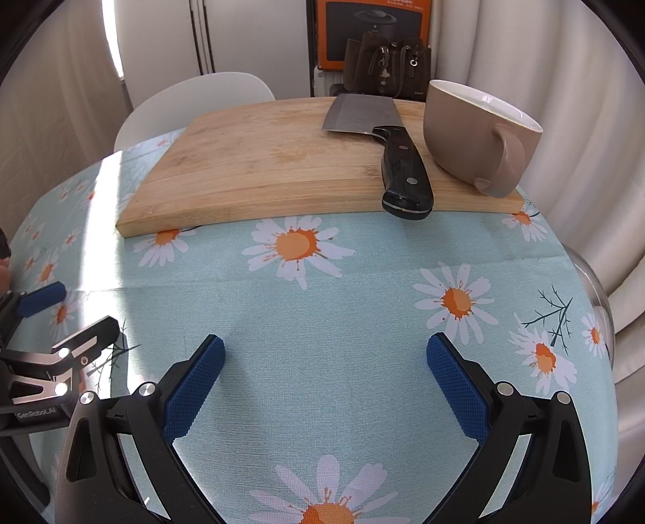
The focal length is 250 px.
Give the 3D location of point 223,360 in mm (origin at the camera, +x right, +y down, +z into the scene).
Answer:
(-48, 45, 108)

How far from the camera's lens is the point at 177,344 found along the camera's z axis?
114mm

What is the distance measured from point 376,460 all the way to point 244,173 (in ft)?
0.659

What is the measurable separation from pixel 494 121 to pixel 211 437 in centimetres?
22.7

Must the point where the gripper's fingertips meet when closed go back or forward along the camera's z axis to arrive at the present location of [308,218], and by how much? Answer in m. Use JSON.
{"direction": "forward", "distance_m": 0.037}

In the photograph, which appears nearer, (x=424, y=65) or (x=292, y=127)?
(x=292, y=127)

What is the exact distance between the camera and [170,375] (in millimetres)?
71

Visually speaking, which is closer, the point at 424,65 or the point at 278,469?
the point at 278,469

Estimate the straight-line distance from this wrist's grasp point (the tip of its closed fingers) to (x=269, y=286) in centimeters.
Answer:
4.1

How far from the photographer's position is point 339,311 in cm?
12.5

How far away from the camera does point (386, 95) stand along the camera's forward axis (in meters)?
0.638

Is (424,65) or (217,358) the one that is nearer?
(217,358)

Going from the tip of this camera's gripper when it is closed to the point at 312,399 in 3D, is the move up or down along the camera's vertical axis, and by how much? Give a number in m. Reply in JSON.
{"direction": "down", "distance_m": 0.022}

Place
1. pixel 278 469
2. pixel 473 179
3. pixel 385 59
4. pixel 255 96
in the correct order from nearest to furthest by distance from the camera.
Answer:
pixel 278 469
pixel 473 179
pixel 255 96
pixel 385 59

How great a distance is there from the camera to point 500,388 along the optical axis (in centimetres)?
6.0

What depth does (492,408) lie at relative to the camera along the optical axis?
2.15 inches

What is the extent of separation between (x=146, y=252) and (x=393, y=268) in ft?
0.575

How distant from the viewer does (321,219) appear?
165 millimetres

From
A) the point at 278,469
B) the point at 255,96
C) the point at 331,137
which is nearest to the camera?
the point at 278,469

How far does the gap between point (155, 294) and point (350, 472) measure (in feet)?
0.485

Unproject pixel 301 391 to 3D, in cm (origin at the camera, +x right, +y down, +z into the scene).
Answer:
(-0.9, 5.6, 10.2)

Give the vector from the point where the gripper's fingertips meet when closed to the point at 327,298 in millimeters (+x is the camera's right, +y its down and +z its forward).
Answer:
(2, -20, 1)

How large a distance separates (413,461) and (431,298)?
0.086 m

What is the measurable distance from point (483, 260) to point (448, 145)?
8.4 cm

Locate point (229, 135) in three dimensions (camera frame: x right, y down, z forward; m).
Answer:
(-0.099, -0.143, 0.226)

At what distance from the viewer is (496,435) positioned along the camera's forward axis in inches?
1.65

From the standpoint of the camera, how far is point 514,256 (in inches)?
5.56
